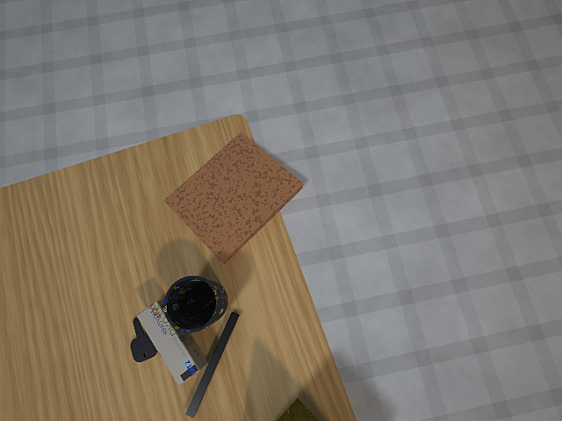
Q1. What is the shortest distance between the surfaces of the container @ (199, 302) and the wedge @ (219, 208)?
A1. 1.9 centimetres.

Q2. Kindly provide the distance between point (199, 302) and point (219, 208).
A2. 10.0 centimetres.

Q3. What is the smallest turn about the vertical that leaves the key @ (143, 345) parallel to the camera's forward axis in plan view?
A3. 21°.

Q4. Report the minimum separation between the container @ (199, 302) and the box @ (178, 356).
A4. 0.7 centimetres.

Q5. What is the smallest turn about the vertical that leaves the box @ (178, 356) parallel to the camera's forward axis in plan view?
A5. 36°.

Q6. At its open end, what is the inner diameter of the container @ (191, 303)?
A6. 4.3 centimetres.

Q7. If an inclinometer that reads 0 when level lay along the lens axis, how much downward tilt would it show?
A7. 76°.

